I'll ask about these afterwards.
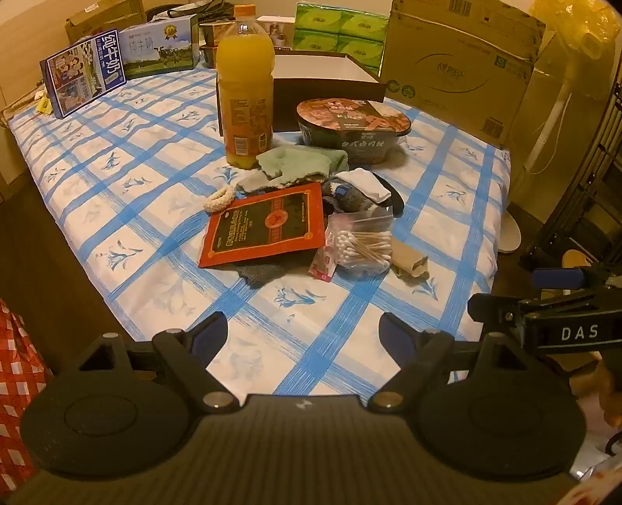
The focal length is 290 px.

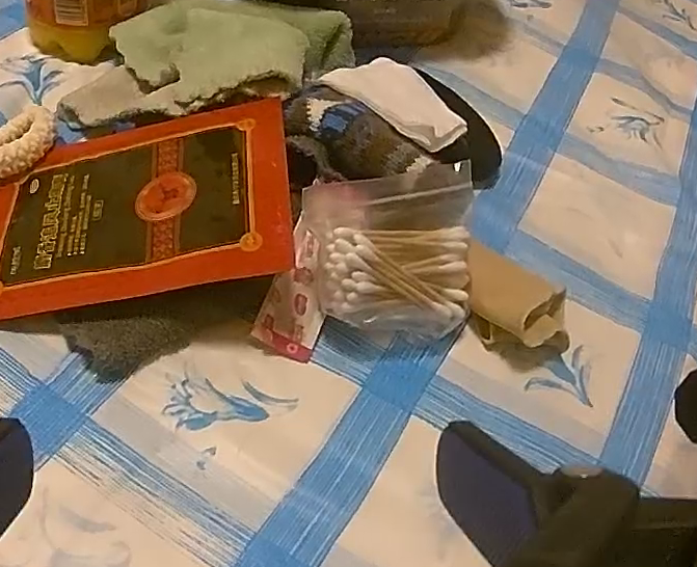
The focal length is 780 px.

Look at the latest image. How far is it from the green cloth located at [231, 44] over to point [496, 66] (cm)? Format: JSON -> {"estimate_cm": 22.5}
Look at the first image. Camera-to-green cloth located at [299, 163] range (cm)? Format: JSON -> {"estimate_cm": 39.4}
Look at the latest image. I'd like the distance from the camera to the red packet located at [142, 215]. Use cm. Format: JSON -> {"estimate_cm": 35.3}
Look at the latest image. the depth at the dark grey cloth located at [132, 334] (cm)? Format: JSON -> {"estimate_cm": 33.3}
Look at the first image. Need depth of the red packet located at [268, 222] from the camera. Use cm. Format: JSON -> {"estimate_cm": 36.3}
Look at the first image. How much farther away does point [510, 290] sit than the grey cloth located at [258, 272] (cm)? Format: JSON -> {"estimate_cm": 62.3}
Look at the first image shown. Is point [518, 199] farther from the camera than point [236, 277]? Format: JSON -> {"estimate": true}
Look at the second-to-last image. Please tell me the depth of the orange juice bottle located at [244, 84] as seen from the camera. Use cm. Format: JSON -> {"estimate_cm": 37.0}
